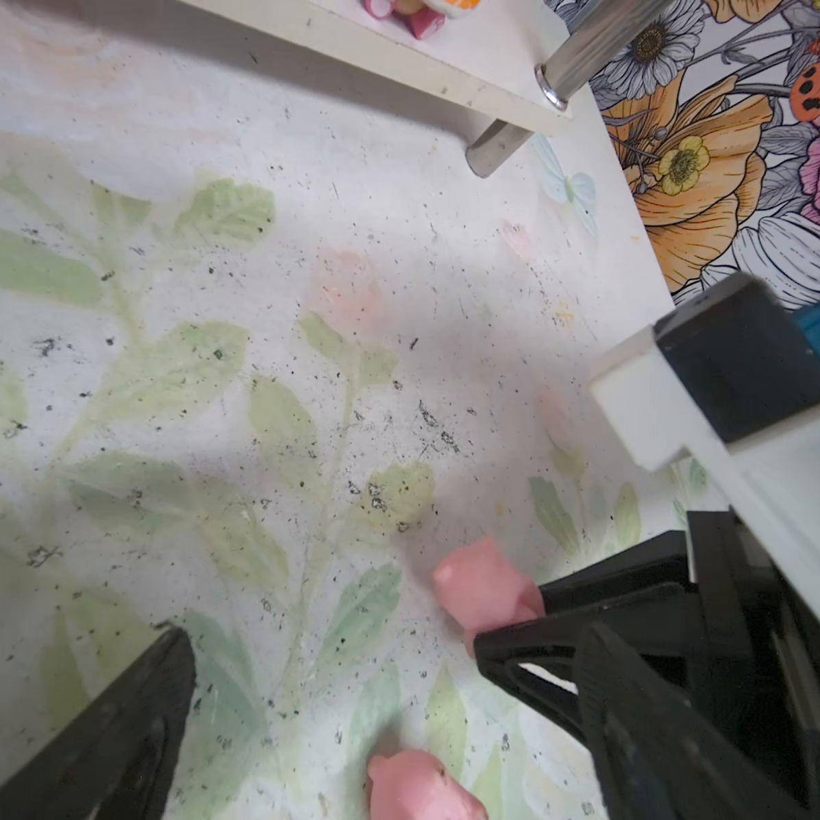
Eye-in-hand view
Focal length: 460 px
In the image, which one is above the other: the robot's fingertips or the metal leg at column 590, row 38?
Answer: the metal leg at column 590, row 38
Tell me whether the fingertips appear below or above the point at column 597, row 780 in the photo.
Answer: above
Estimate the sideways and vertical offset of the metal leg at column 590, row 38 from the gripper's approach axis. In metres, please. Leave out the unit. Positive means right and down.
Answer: (0.120, -0.140)
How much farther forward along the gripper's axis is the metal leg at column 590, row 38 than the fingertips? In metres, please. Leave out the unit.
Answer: 0.258
